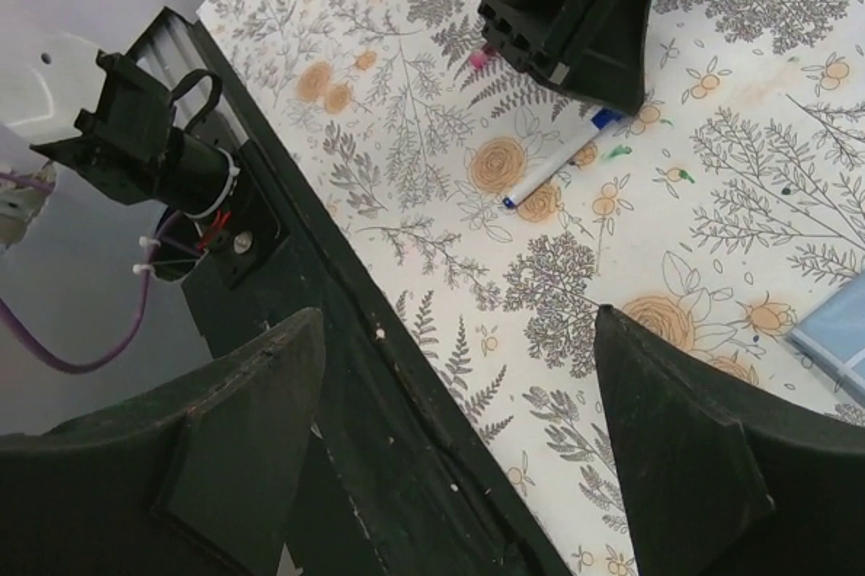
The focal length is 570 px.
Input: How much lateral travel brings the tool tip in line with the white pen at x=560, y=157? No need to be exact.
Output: 6 centimeters to the right
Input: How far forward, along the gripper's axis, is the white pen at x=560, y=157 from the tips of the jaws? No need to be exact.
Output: Around 18 centimeters
